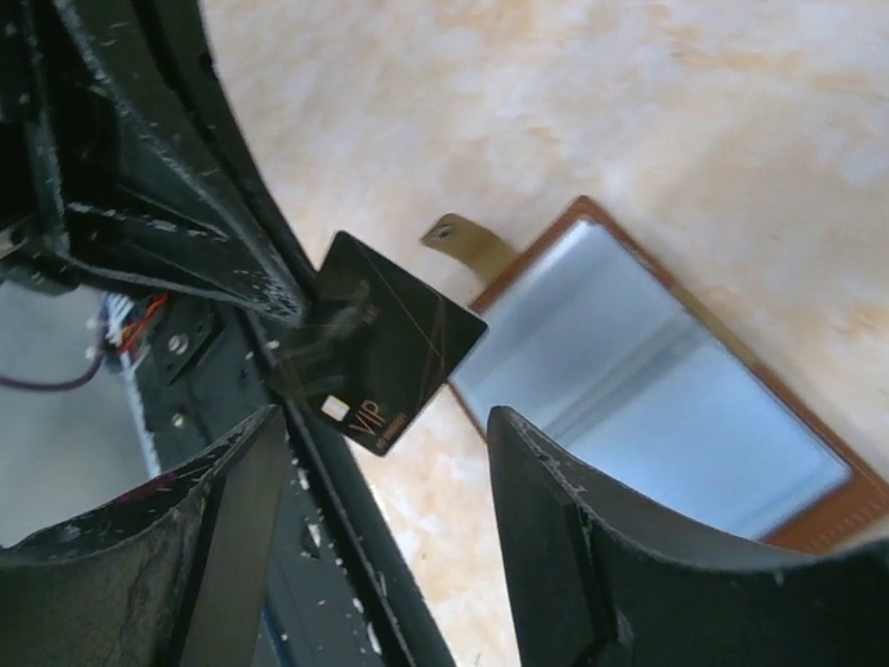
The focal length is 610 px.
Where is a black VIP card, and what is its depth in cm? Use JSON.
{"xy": [383, 339], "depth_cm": 19.4}
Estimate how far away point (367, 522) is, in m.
0.313
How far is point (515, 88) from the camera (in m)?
0.303
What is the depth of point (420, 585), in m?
0.282
